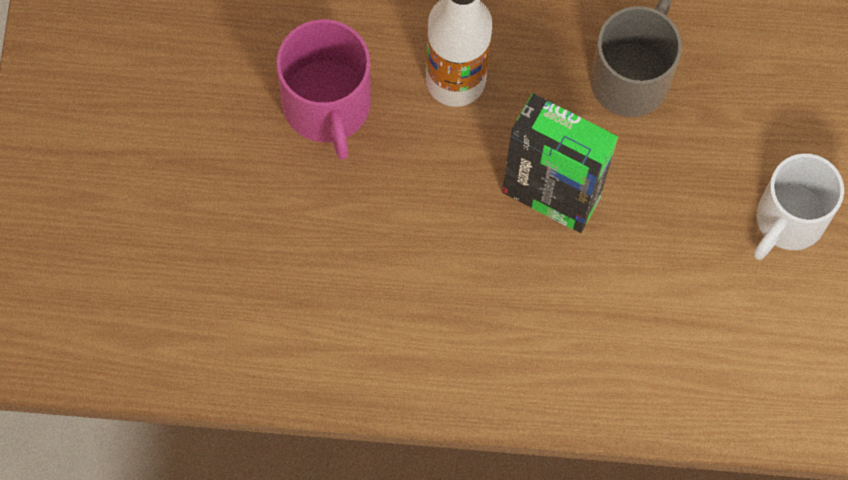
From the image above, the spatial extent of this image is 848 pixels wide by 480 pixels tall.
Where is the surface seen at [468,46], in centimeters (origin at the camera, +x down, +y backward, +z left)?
(-18.0, -206.3, -4.1)

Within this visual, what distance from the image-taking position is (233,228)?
2157 millimetres

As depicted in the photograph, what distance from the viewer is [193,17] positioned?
222.4 cm

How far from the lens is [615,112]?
2.197m

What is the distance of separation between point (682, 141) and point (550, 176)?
0.194 meters

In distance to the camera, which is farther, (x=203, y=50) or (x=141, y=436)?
(x=141, y=436)

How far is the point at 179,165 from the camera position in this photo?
2.176 metres

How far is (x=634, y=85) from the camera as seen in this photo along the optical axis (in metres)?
2.120

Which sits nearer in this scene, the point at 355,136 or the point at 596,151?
the point at 596,151

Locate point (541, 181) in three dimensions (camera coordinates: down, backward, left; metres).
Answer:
(-0.055, -2.086, -0.110)

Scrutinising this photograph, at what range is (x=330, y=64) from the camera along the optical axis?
7.241ft

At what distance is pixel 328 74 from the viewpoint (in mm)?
2204

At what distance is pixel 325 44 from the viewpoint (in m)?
2.169

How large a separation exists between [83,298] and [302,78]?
307 mm

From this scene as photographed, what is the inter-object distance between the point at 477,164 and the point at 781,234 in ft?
0.994

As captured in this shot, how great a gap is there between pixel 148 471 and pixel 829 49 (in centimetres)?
104.2

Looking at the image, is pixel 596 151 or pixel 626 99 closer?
pixel 596 151

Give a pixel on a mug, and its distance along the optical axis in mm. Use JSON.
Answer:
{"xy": [635, 60], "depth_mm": 2214}
